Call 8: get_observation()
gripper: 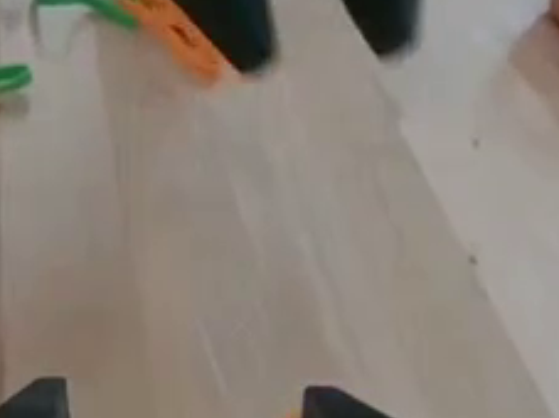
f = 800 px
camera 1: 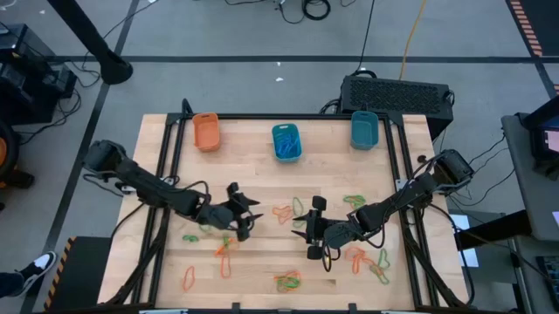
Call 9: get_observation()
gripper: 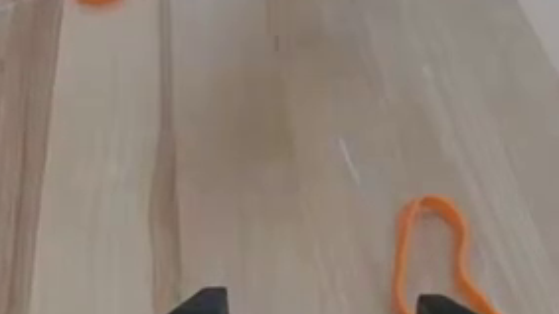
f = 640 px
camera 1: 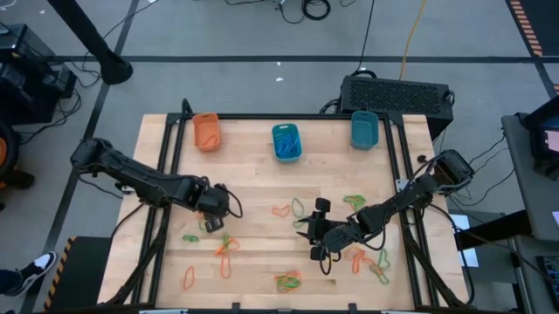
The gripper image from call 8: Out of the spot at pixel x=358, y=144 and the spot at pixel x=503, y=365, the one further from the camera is the spot at pixel x=358, y=144.
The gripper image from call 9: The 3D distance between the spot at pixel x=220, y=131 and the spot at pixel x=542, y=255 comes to 13.3 cm.
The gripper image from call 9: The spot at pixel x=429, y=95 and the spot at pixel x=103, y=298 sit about 17.0 cm from each other.
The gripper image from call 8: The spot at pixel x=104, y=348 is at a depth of 25.1 cm.
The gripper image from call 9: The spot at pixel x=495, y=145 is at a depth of 27.7 cm.
